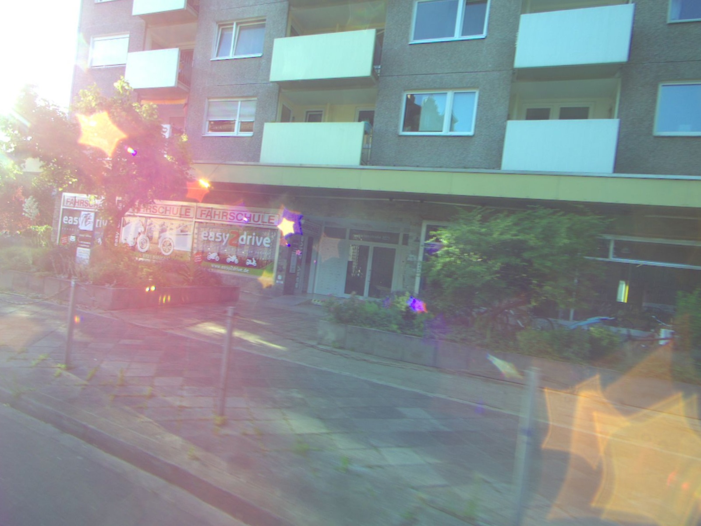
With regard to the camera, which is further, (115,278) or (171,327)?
(115,278)

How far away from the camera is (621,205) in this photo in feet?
34.2

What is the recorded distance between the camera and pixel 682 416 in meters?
5.68

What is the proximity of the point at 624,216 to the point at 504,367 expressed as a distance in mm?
7301

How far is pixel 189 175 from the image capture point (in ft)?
46.9

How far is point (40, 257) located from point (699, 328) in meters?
13.0

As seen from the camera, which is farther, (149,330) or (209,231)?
(209,231)

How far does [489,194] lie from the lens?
11139mm

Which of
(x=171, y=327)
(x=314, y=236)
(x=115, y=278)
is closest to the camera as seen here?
(x=171, y=327)

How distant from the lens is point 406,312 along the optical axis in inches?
297

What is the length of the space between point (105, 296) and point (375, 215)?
7.95 metres

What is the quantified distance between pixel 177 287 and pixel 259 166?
15.9 ft

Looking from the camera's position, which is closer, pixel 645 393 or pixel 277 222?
pixel 645 393

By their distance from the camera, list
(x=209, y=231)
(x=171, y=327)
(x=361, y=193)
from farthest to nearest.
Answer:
(x=209, y=231) → (x=361, y=193) → (x=171, y=327)

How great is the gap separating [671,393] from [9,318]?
9.62m

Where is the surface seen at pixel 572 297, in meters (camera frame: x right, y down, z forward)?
(3.21, 0.48, 6.40)

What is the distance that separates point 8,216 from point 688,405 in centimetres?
3651

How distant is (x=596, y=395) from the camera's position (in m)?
6.02

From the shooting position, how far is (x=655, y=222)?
1115 cm

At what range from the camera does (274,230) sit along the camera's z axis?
49.0 feet

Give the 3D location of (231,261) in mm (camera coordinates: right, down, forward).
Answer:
(-4287, -40, 15383)

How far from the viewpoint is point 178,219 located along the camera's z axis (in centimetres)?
1629

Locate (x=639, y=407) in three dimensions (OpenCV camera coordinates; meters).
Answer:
(3.80, 1.83, 5.81)
